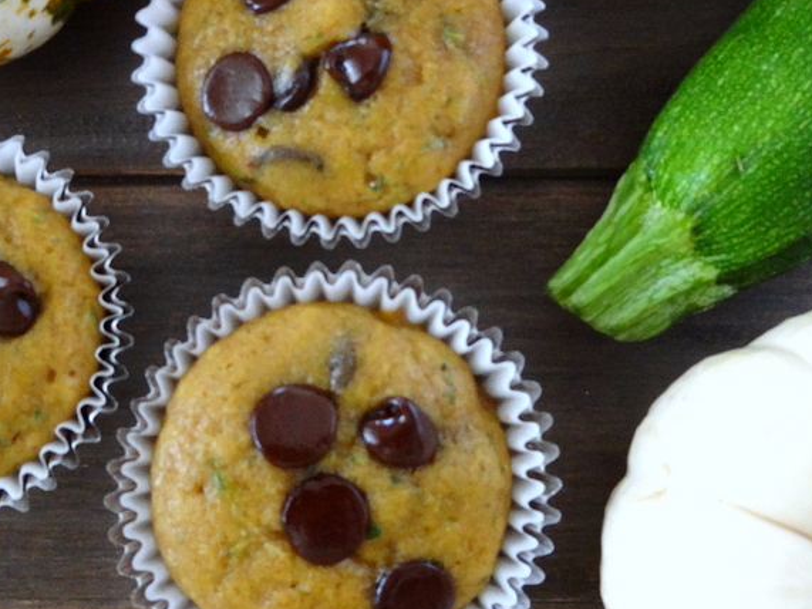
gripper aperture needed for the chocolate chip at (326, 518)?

0.5 inches

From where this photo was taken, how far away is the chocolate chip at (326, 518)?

7.7 inches

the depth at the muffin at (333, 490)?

7.7 inches

